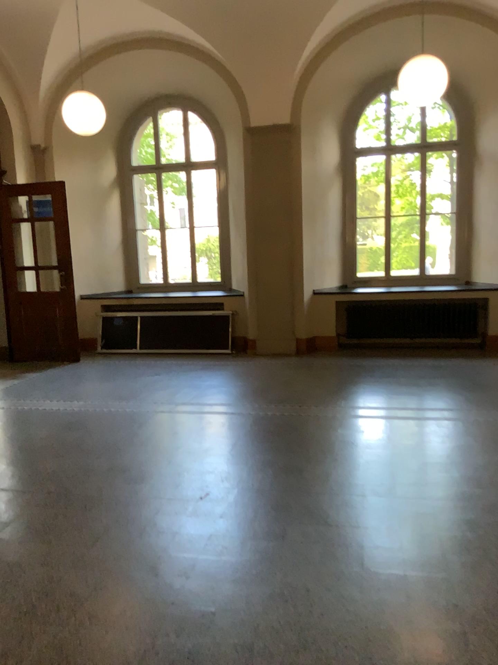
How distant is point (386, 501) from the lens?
10.7 ft

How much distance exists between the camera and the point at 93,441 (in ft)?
14.8

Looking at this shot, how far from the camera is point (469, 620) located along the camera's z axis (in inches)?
87.0

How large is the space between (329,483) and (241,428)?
1.32 meters

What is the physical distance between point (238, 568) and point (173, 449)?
1.75 m

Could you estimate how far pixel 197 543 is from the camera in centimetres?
288

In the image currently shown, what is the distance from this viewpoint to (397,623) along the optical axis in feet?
7.22

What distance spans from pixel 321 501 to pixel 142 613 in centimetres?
133

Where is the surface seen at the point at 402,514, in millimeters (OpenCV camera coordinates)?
(871, 1067, 3107)

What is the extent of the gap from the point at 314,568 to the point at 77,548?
1.23 meters

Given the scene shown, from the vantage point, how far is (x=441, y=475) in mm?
3623

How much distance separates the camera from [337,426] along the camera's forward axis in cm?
468

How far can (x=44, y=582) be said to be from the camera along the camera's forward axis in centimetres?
258

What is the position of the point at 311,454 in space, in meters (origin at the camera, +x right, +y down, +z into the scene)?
(0.47, 0.96, 4.07)

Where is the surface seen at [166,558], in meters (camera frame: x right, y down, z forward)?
(-0.41, 1.16, 2.75)

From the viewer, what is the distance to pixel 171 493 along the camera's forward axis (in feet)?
11.5
